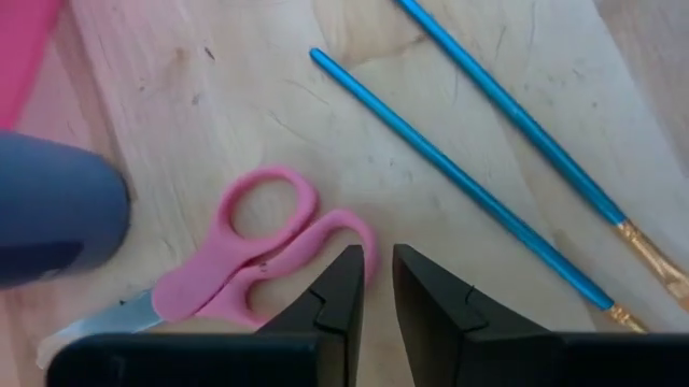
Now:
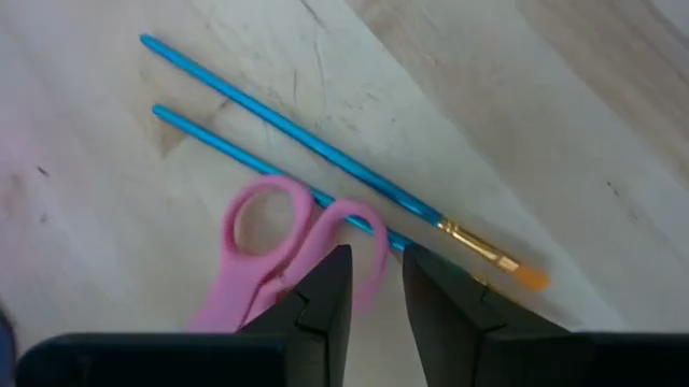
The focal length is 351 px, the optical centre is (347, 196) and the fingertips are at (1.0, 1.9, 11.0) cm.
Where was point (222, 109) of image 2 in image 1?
[416, 43]
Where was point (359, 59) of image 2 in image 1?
[575, 34]
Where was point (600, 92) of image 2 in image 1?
out of view
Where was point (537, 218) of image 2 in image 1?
out of view
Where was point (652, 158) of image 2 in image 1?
out of view
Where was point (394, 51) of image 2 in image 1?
[616, 35]
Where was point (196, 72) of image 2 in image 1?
out of view
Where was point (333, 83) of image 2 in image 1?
[540, 49]
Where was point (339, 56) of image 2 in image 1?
[555, 25]
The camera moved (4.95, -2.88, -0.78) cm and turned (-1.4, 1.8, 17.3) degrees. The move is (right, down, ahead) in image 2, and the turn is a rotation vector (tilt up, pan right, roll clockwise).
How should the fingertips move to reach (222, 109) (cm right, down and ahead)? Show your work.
Same point in image 1: (416, 43)
Lens distortion: small
With the camera's turn undone = (416, 43) rotated by (1.4, -1.8, -17.3) degrees = (355, 21)
Parallax in x = 355 - 222 = 133 px
Pixels from centre = 355 - 347 = 8 px
Depth = (focal length * move right - pixels from centre * move ahead) / parallax = (351 * 4.95 - 8 * (-0.78)) / 133 = (1737.45 - (-6.24)) / 133 = 1743.69 / 133 = 13.1 cm
Right of the camera = (x - centre x) * depth / focal length = (222 - 347) * 13.1 / 351 = -4.7 cm
Down from the camera = (y - centre y) * depth / focal length = (109 - 196) * 13.1 / 351 = -3.2 cm
Offset = (right, down, depth) - fingertips = (-4.7, -3.2, 13.1) - (1.0, 1.9, 11.0) = (-5.7, -5.1, 2.1) cm
If I closed now, would that point be between the fingertips? no
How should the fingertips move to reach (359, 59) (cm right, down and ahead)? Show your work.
Same point in image 1: (575, 34)
Lens distortion: small
With the camera's turn undone = (575, 34) rotated by (1.4, -1.8, -17.3) degrees = (504, -32)
Parallax in x = 504 - 359 = 145 px
Pixels from centre = 504 - 347 = 157 px
Depth = (focal length * move right - pixels from centre * move ahead) / parallax = (351 * 4.95 - 157 * (-0.78)) / 145 = (1737.45 - (-122.46)) / 145 = 1859.91 / 145 = 12.8 cm
Right of the camera = (x - centre x) * depth / focal length = (359 - 347) * 12.8 / 351 = 0.4 cm
Down from the camera = (y - centre y) * depth / focal length = (59 - 196) * 12.8 / 351 = -5.0 cm
Offset = (right, down, depth) - fingertips = (0.4, -5.0, 12.8) - (1.0, 1.9, 11.0) = (-0.6, -6.9, 1.8) cm
If I closed now, would that point be between the fingertips? no
